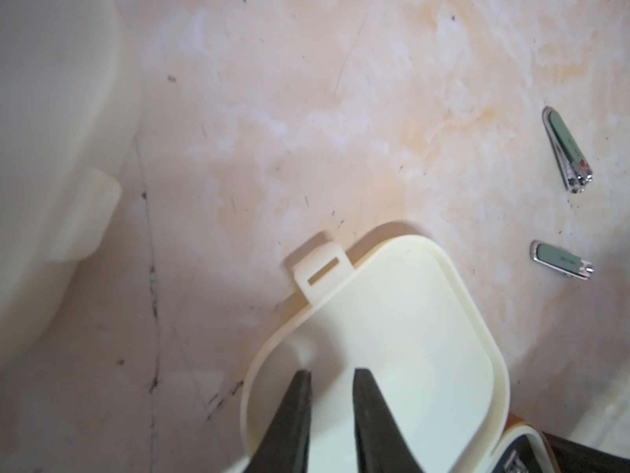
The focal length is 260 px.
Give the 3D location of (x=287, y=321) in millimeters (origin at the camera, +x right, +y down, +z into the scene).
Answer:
(-10, 29, 97)

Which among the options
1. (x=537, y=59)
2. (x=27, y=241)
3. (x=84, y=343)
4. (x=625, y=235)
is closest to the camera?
(x=27, y=241)

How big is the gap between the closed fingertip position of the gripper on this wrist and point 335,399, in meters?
0.01

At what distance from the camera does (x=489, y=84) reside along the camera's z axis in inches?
5.37

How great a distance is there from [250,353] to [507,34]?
0.20 metres

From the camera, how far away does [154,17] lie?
7.9 centimetres

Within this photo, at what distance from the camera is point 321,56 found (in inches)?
3.91

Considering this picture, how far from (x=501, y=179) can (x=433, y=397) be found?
113 millimetres

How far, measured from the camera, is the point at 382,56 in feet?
0.36

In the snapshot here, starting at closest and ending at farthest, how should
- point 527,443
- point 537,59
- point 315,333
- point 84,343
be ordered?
point 84,343, point 315,333, point 527,443, point 537,59

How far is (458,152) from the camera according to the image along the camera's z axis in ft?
0.42

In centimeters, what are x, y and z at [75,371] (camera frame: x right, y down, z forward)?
(-6.4, 3.4, 7.5)

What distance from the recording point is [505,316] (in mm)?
146

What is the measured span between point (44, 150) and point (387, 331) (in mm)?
112

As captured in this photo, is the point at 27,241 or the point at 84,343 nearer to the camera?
the point at 27,241

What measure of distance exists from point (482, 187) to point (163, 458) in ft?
0.56

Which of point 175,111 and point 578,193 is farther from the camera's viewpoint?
point 578,193

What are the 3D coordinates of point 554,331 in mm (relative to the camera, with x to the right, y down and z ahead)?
(160, 59, 167)

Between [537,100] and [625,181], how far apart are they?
0.448 ft

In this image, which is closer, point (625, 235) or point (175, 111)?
point (175, 111)

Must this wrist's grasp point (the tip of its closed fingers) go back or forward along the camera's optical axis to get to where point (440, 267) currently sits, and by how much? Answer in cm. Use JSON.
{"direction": "forward", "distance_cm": 2.4}

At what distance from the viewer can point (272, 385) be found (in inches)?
3.72

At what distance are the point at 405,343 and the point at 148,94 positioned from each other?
12.5 centimetres

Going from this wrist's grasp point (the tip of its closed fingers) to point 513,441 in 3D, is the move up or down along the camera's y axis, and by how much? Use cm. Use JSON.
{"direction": "down", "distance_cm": 4.5}

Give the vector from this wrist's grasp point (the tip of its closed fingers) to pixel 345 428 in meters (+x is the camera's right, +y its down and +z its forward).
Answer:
(0.006, 0.021, 0.008)

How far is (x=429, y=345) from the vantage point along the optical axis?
0.12 metres

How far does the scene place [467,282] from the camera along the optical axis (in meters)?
0.13
